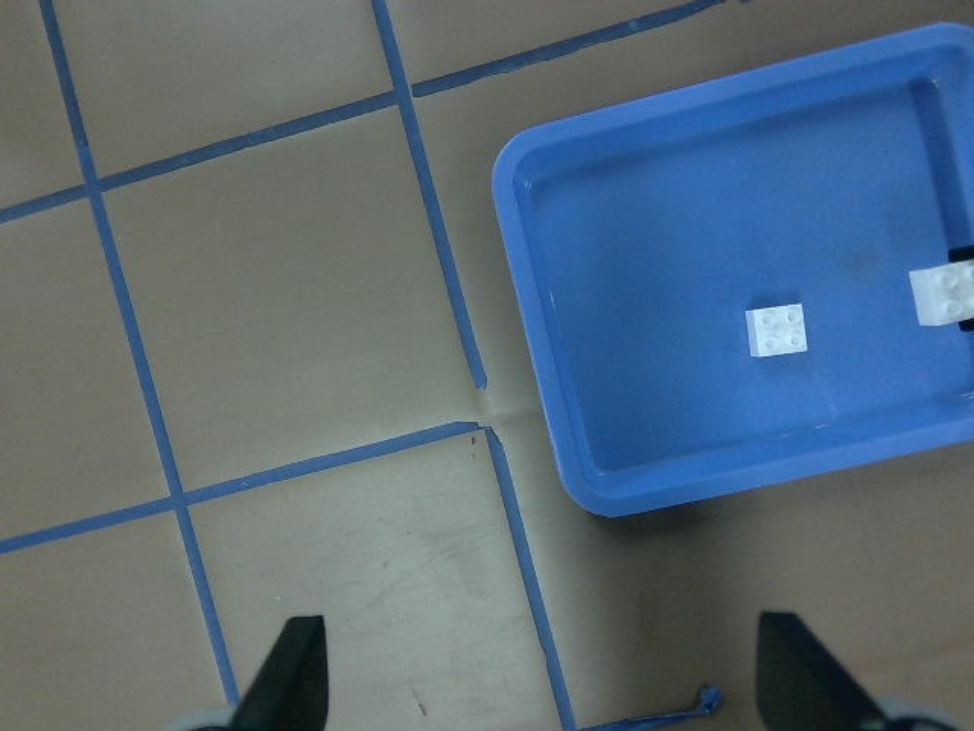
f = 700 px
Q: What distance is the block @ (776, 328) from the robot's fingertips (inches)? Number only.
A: 14.4
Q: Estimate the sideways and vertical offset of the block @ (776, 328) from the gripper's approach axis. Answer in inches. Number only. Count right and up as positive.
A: (7.0, 2.0)
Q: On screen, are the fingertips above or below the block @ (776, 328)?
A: below
